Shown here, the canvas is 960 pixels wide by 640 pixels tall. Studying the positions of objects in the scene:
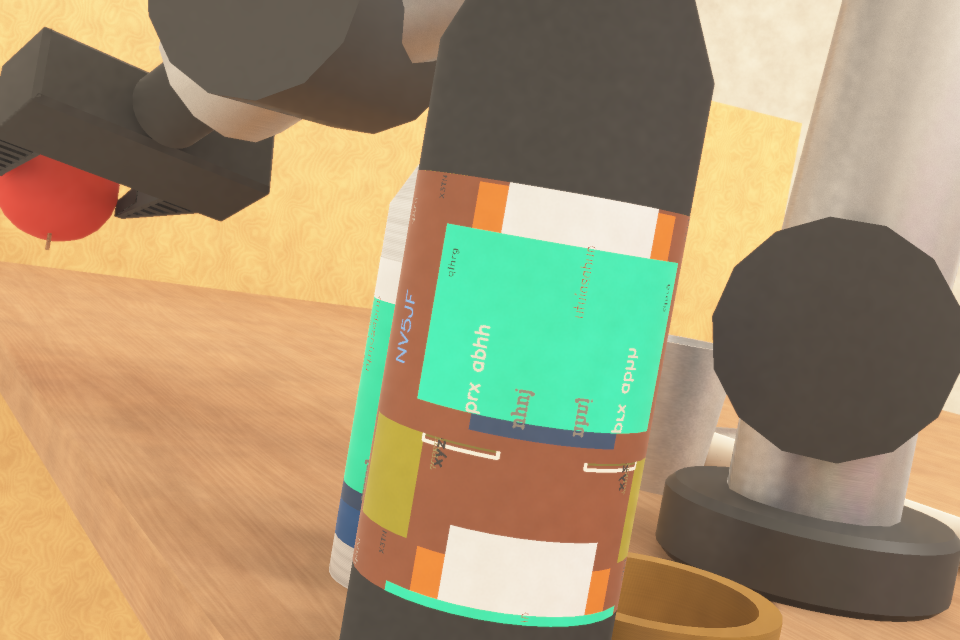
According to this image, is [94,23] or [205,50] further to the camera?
[94,23]

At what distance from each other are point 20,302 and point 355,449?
723 millimetres

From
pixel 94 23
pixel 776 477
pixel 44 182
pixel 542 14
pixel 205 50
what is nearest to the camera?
pixel 542 14

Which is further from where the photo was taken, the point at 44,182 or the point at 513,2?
the point at 44,182

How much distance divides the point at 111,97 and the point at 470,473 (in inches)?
15.94

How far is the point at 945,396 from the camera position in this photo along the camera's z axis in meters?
0.52

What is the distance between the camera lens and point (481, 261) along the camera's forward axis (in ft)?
1.03

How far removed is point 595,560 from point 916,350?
0.25 meters

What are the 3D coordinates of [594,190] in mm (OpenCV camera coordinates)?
(28, -32, 311)

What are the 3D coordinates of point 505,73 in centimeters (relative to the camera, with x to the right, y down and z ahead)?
(0.6, -6.1, 31.3)

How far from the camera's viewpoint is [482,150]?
316 millimetres

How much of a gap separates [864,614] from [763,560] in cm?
4.7

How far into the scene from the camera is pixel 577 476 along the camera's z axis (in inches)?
12.59

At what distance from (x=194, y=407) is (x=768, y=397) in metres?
0.36

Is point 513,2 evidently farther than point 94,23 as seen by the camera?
No

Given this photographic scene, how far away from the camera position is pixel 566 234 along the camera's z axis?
1.020 ft

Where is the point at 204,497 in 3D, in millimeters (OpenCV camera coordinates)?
(-120, 77, 547)

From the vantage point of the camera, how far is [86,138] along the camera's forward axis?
2.125ft

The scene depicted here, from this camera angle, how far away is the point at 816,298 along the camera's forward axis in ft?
1.76

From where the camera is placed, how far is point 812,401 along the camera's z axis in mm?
539

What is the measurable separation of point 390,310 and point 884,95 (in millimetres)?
246

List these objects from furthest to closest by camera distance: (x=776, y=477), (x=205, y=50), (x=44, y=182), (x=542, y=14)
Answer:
(x=44, y=182), (x=776, y=477), (x=205, y=50), (x=542, y=14)

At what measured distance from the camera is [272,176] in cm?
154.2
